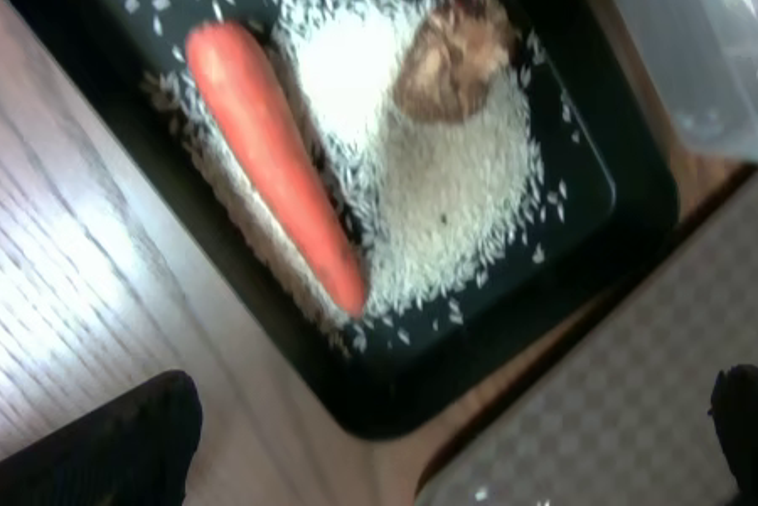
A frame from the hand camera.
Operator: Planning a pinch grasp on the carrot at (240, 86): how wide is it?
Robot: 0.9 in, roughly.
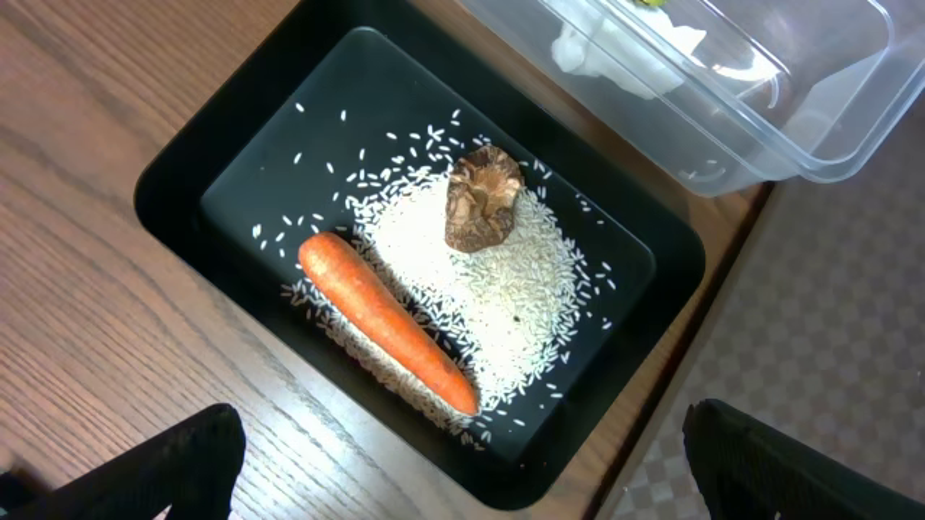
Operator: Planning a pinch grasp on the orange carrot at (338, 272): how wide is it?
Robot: 0.9 in, roughly.
